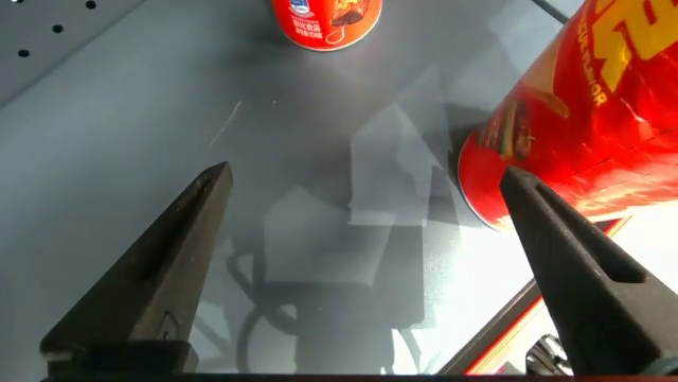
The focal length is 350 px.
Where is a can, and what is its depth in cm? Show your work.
Location: (323, 24)
Opposite edges: (280, 25), (374, 25)
Size in the image = 374 − 280 = 94 px
Physical size ≈ 5.3 cm
Distance = focal length × physical size / size in the image = 350 × 5.3 / 94 = 19.7 cm
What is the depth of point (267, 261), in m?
0.17
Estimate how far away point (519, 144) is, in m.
0.12
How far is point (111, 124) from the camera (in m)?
0.19
